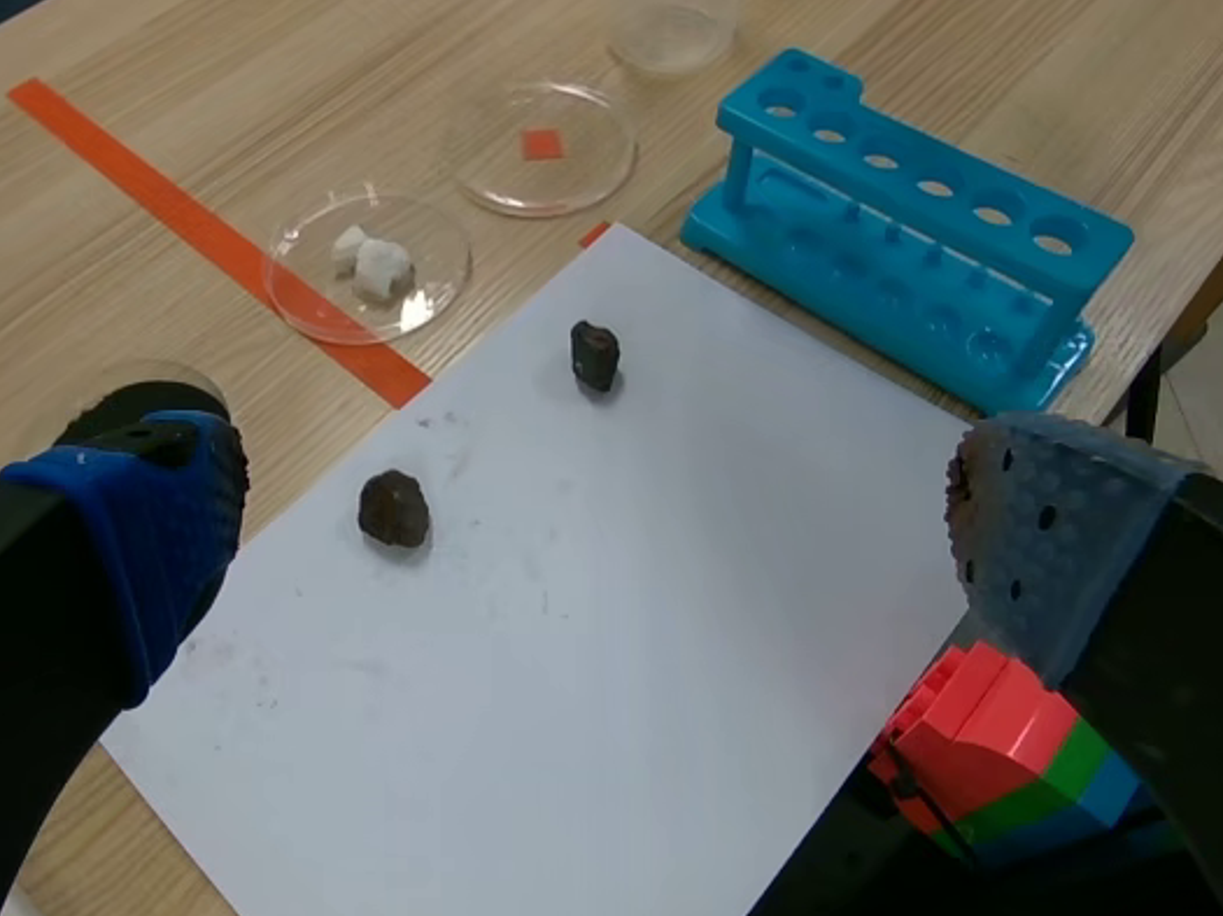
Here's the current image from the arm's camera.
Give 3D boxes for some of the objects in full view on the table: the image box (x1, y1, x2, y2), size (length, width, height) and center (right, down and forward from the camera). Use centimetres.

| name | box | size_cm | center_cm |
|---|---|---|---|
| blue test tube rack | [683, 49, 1134, 415] | [16.0, 8.0, 7.5] | [11.8, -9.3, 37.7] |

